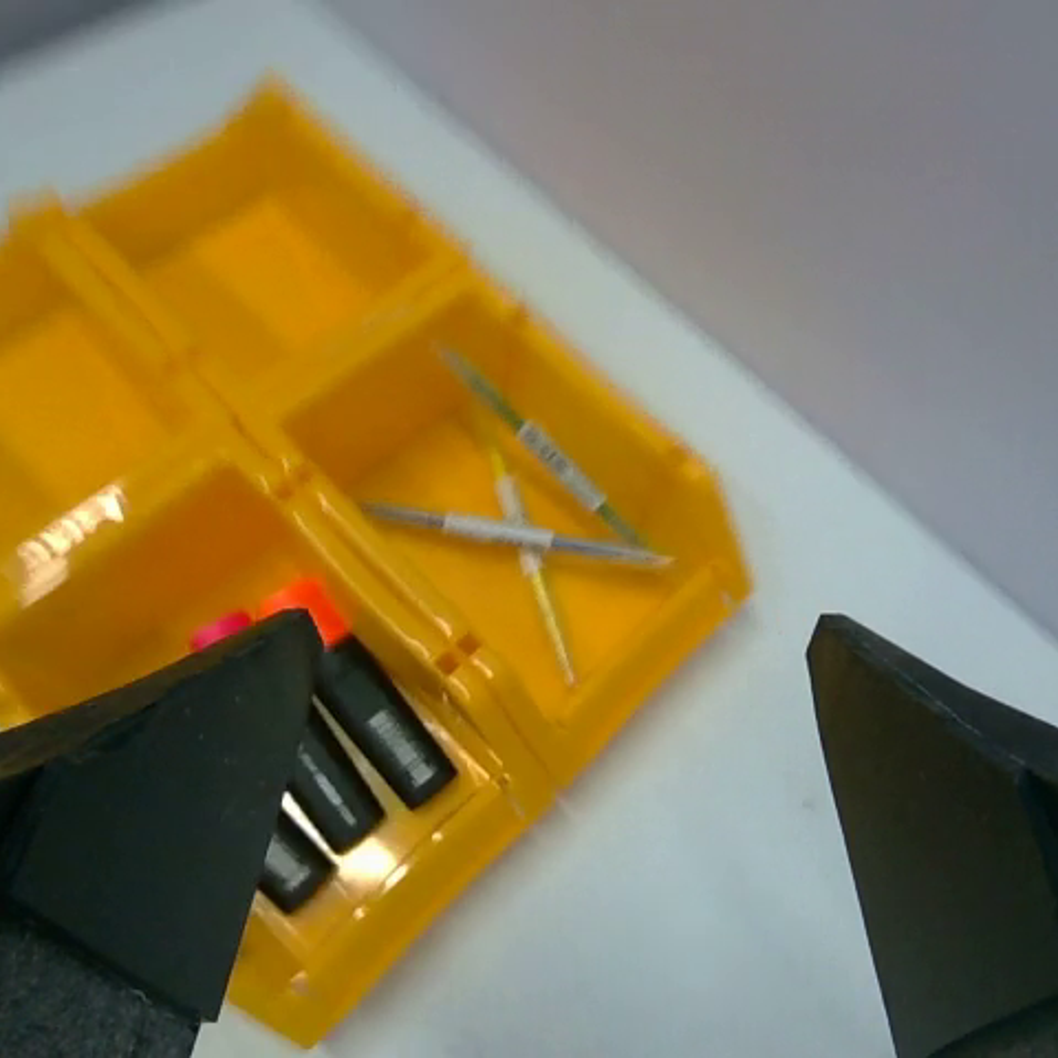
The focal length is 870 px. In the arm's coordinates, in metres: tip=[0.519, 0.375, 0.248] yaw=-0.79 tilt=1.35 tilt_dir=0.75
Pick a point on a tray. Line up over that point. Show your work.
Tray: at (640, 673)
Where the gripper would land: (513, 809)
Error right in the picture ≈ 0.047 m
Error up in the picture ≈ 0.052 m
Picture right, in the arm's axes = (cos(yaw), sin(yaw)) = (cos(-0.79), sin(-0.79)) = (0.704, -0.710)
Picture up, in the arm's axes = (-sin(yaw), cos(yaw)) = (0.710, 0.704)
Move = error right × picture right + error up × picture up = 0.047 × (0.704, -0.710) + 0.052 × (0.710, 0.704) = (0.070, 0.003) m
Goal = tip + move = (0.519, 0.375) + (0.070, 0.003) = (0.589, 0.378) m
Length of the move = √(0.070² + 0.003²) = 0.070 m
Lined up to begin with (within 0.02 m)? 0.070 ≥ 0.02, so no
